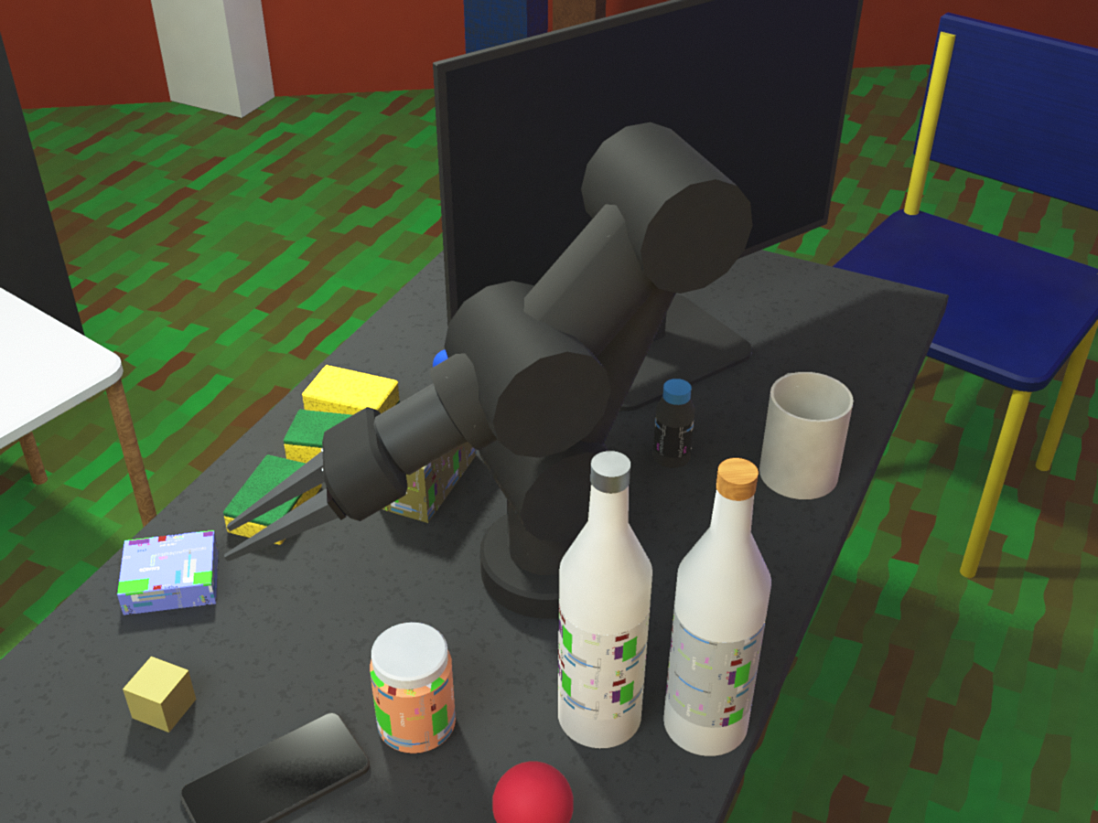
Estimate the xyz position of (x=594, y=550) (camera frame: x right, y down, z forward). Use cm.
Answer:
(3.6, 11.0, 98.0)

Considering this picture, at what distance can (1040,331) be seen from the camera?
211.9 centimetres

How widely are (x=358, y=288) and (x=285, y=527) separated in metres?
2.081

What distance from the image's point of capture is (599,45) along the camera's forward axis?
1.265 meters

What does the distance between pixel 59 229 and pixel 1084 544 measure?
259.5 centimetres

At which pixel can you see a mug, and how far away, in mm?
(801, 443), 1314 mm

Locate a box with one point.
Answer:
[168, 572]

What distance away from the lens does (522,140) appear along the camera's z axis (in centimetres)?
127.2

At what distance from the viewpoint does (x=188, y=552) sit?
1253mm

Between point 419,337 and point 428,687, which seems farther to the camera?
point 419,337

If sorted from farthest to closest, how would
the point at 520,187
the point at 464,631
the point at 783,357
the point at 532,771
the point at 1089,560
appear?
1. the point at 1089,560
2. the point at 783,357
3. the point at 520,187
4. the point at 464,631
5. the point at 532,771

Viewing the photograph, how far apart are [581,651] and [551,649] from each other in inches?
6.53

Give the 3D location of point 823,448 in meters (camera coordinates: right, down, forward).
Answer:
(0.292, 0.039, 1.318)

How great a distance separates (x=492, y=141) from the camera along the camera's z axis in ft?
4.100

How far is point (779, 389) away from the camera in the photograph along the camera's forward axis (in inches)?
53.42

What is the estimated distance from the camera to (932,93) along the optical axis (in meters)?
2.278

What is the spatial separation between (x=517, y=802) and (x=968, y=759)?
123.6 centimetres

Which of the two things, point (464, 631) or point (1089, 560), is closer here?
point (464, 631)

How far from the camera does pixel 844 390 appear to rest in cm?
134.1
